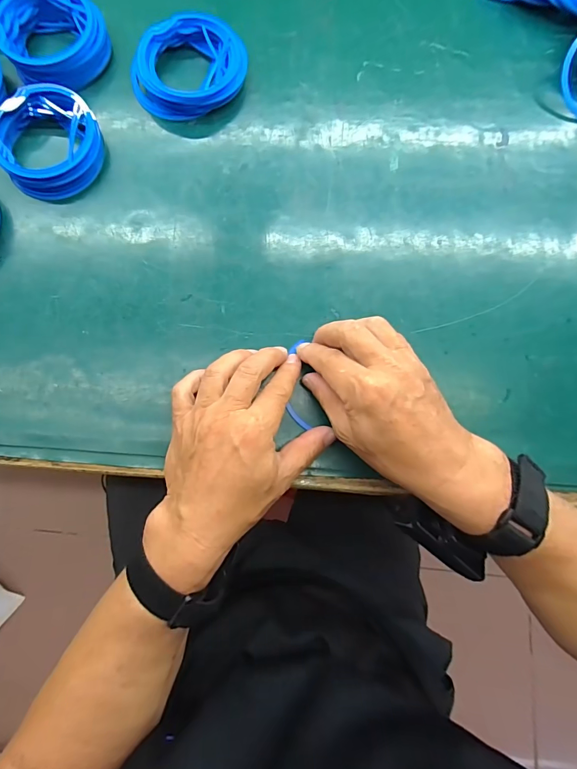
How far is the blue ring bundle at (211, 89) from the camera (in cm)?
38.4
